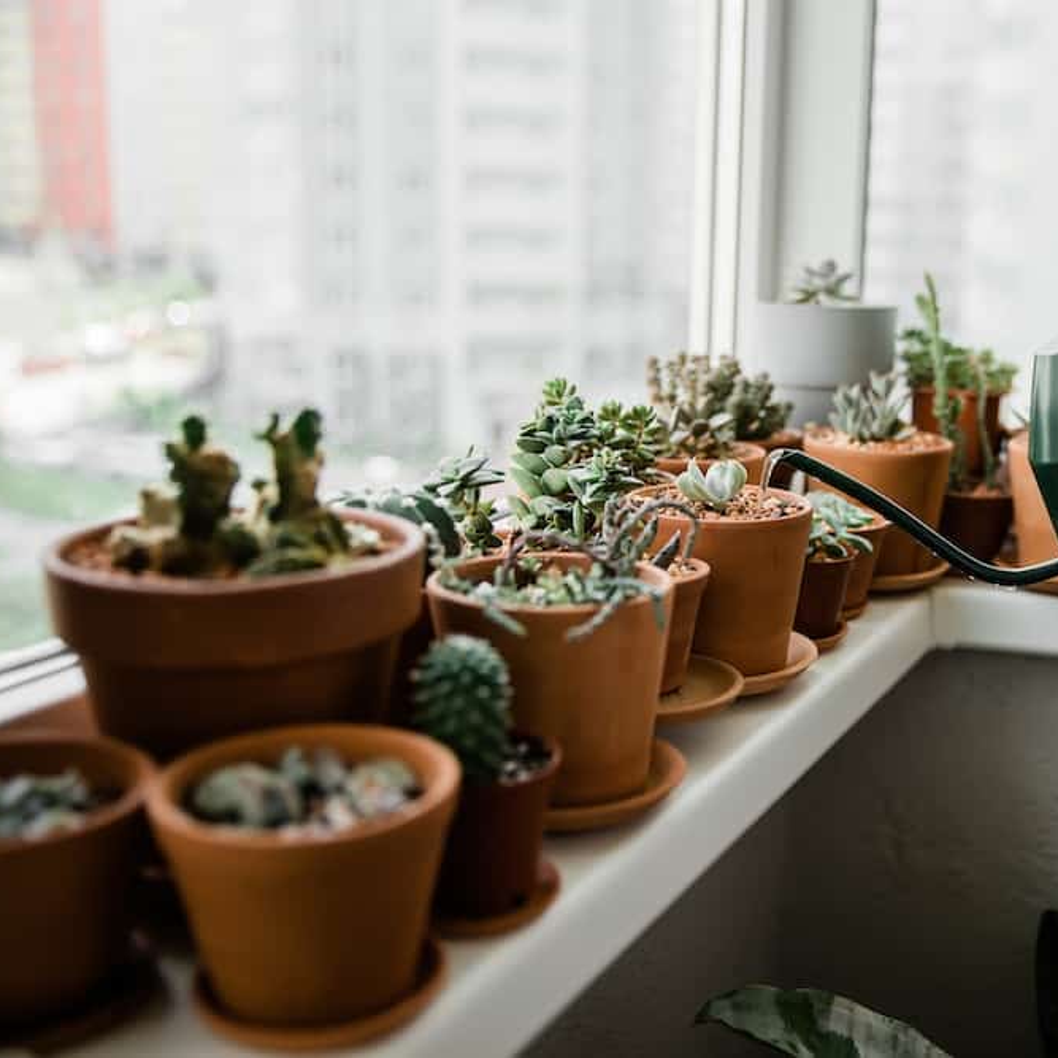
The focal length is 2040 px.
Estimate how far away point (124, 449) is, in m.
1.008
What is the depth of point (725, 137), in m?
1.636
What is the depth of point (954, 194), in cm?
168.7
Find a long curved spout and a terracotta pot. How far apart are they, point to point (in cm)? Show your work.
Long curved spout: at (916, 525), depth ≈ 113.4 cm
Terracotta pot: at (235, 641), depth ≈ 82.4 cm
Gap across the image ≈ 30.4 cm
Depth gap = 113.4 − 82.4 = 31.0 cm
Total distance = √(gap across the image² + depth gap²) = √(30.4² + 31.0²) = 43.4 cm
